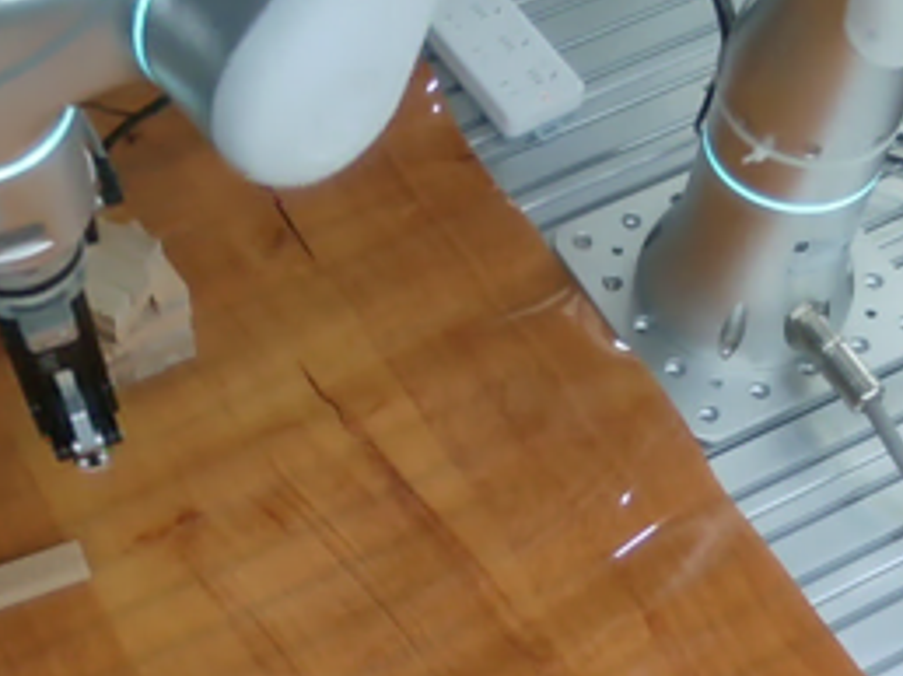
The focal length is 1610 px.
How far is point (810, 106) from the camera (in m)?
1.00
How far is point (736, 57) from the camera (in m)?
1.03
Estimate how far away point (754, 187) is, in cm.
107.5
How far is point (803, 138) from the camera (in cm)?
102.2
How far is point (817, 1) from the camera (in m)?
0.94
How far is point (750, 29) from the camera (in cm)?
101.0
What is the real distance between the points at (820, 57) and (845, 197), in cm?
12.8
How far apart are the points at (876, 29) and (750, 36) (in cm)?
9.9
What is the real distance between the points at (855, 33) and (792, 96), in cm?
6.7
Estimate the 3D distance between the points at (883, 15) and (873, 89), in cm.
6.9
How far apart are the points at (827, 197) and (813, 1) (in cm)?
15.7
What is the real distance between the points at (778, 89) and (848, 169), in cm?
8.1
